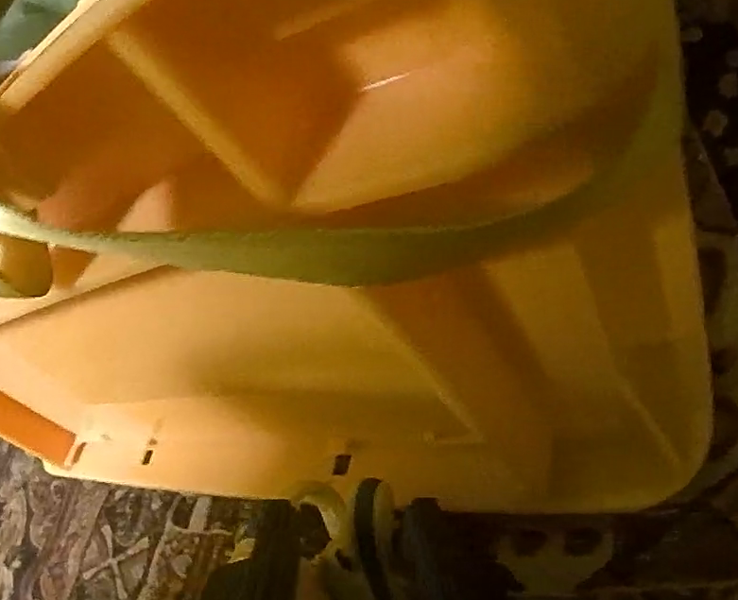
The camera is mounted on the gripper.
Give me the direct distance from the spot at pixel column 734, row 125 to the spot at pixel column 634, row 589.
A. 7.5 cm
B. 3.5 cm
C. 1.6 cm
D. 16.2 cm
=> D. 16.2 cm
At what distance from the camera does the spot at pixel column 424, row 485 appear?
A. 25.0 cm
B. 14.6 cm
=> B. 14.6 cm
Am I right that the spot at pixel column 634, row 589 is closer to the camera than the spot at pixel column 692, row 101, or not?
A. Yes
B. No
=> A. Yes
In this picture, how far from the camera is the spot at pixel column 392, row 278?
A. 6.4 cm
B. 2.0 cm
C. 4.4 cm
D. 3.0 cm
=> A. 6.4 cm
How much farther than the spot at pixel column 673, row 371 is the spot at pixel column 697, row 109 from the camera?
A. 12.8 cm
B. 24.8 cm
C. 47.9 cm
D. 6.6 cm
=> D. 6.6 cm
